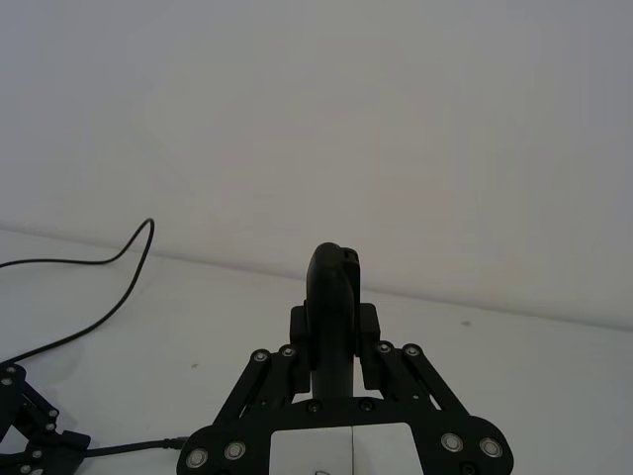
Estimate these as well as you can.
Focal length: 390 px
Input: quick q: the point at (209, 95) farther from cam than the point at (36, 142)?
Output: nope
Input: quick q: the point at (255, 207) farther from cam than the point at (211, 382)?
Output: yep
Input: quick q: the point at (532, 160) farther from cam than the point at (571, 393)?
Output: yep
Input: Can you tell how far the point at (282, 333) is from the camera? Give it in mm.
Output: 420mm, roughly.
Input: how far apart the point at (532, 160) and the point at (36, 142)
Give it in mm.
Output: It comes to 699mm.
